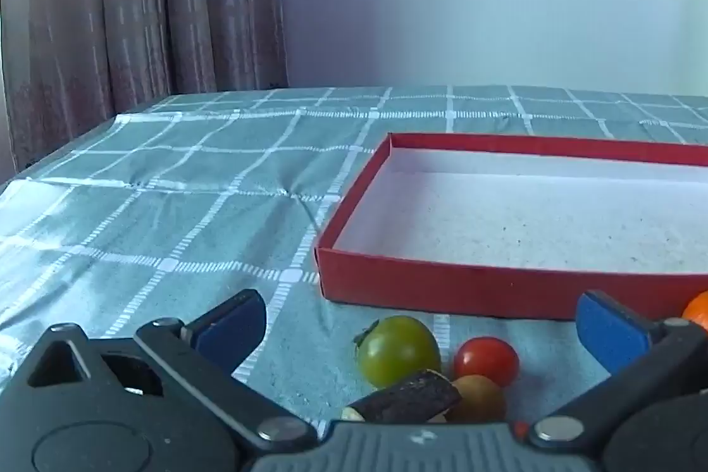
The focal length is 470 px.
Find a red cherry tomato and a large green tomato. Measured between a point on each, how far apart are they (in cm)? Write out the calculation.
Red cherry tomato: at (486, 357), depth ≈ 18.9 cm
Large green tomato: at (398, 345), depth ≈ 18.8 cm
Gap in the image plane ≈ 3.8 cm
Depth gap = 18.9 − 18.8 = 0.1 cm
Straight-line distance = √(gap in the image plane² + depth gap²) = √(3.8² + 0.1²) = 3.8 cm
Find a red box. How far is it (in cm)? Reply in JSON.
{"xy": [651, 225], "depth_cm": 31.8}
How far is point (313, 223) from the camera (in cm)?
33.4
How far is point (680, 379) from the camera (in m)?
0.075
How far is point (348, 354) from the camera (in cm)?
21.7
